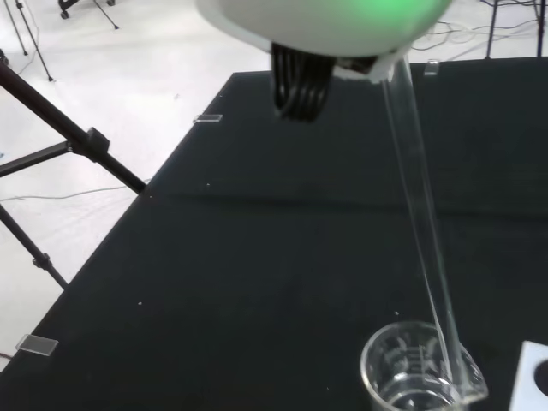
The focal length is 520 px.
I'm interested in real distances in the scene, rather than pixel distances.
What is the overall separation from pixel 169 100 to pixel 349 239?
7.040 ft

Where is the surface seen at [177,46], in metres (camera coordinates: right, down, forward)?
(-0.571, -0.924, 3.038)

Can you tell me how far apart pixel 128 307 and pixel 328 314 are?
216 millimetres

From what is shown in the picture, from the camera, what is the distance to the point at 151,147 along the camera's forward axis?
2.256 metres

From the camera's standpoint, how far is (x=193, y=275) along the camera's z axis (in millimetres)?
573

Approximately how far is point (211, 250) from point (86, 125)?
2.173 meters

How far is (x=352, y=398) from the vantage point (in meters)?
0.426

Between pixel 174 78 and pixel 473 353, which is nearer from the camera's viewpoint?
pixel 473 353

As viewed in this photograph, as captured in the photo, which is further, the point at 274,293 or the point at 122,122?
the point at 122,122

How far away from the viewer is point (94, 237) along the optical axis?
183.3 cm

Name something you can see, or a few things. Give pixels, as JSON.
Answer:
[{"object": "rod", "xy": [419, 223]}, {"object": "beaker", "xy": [417, 377]}]

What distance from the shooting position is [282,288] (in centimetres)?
52.9

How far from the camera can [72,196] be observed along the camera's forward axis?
2.053 meters

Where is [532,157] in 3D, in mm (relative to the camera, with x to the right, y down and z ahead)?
(287, -55, 593)

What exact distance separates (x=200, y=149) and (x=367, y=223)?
0.991ft

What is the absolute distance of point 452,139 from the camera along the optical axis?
64.7 centimetres

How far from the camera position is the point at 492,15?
95.04 inches

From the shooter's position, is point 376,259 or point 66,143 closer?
point 376,259
